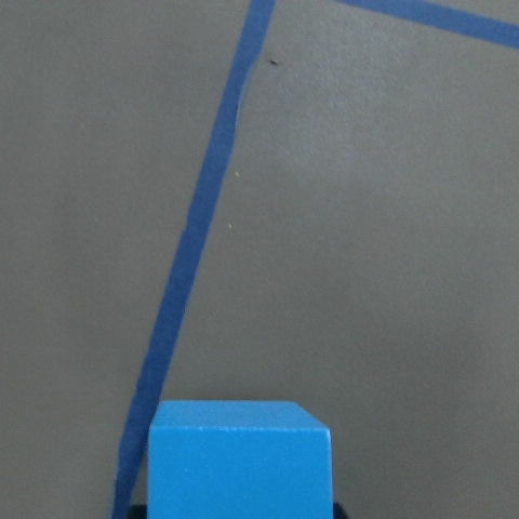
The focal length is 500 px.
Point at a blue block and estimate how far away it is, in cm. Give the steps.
Location: (227, 460)
Endpoints: (149, 460), (330, 460)
Size in pixels = 330 − 149 = 181 px
Physical size ≈ 5.0 cm
Depth = focal length × physical size / size in pixels = 500 × 5.0 / 181 = 13.8 cm
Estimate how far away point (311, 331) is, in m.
0.194
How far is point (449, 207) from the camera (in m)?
0.200
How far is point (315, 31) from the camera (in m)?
0.208
